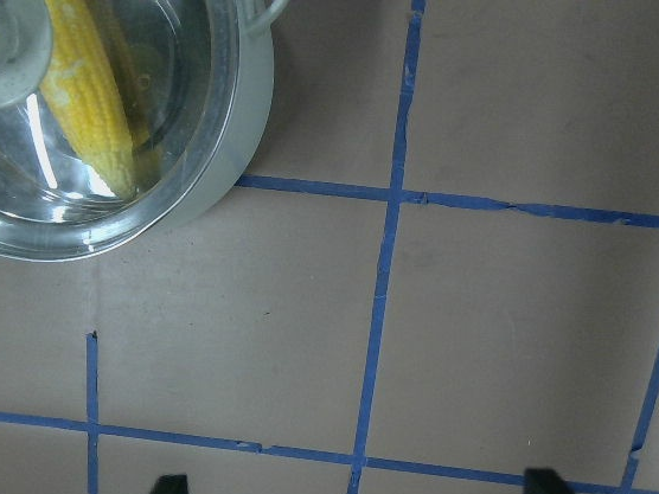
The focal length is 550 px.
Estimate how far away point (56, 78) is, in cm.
34.3
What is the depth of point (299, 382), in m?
0.484
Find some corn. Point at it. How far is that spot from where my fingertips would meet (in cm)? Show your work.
Where the fingertips would meet: pixel (352, 482), depth ≈ 16.0 cm
Corn: pixel (78, 88), depth ≈ 34.6 cm
Forward = object depth - fingertip depth = 34.6 - 16.0 = 18.6 cm
Right of the fingertips ≈ -15.8 cm
Down from the fingertips ≈ -18.1 cm
Total distance = √(forward² + right² + down²) = √(18.6² + (-15.8)² + (-18.1)²) = 30.4 cm
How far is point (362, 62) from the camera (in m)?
0.415
